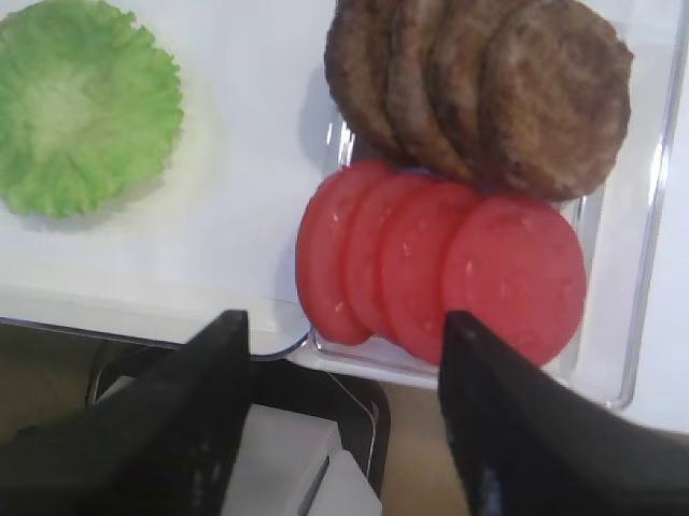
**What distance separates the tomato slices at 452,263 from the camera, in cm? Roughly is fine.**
around 23 centimetres

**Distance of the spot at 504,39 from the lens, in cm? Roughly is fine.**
around 20 centimetres

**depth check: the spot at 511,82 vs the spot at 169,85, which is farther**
the spot at 169,85

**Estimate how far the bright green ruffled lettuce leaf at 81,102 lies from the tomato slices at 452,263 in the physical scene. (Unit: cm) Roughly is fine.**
around 21 centimetres

